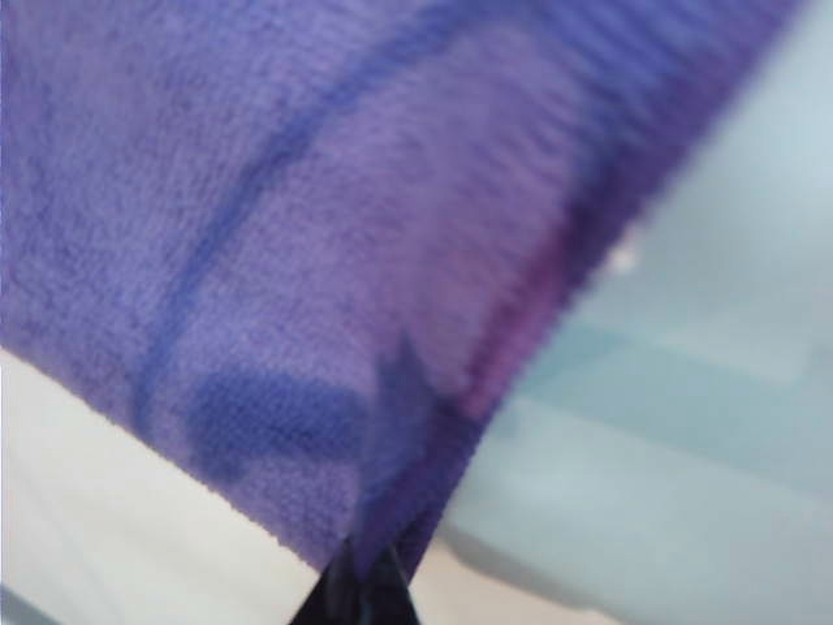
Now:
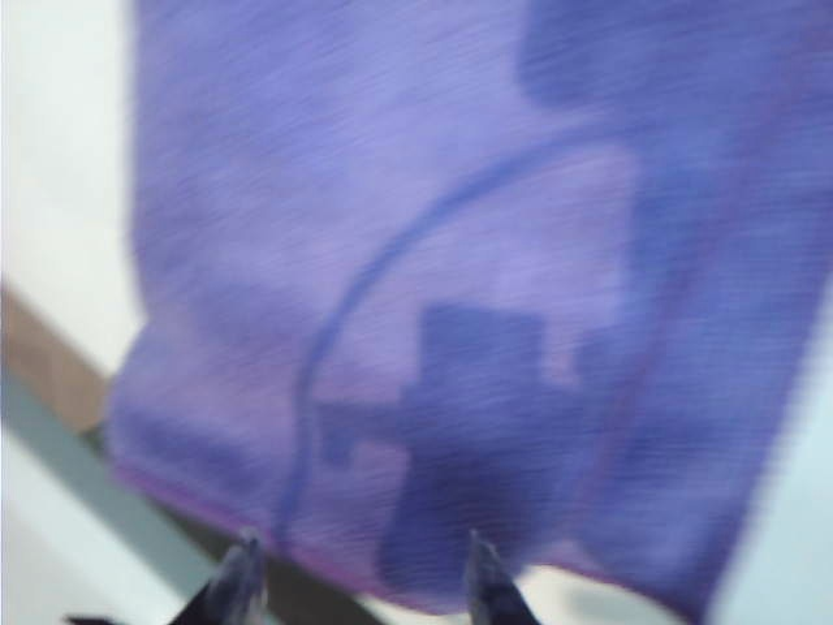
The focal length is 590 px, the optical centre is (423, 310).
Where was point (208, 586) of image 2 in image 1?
on the gripper
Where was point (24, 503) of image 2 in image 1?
out of view
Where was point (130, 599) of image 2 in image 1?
out of view
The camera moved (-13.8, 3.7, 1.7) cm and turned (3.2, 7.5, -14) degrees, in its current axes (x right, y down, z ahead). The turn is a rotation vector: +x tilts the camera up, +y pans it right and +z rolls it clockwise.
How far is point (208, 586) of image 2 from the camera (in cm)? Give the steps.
Same point in image 1: it moves with the camera, so can't triangulate
Estimated depth ≈ 8.3 cm
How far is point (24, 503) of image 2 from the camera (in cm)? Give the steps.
Same point in image 1: out of view, so can't triangulate
Estimated depth ≈ 23.8 cm
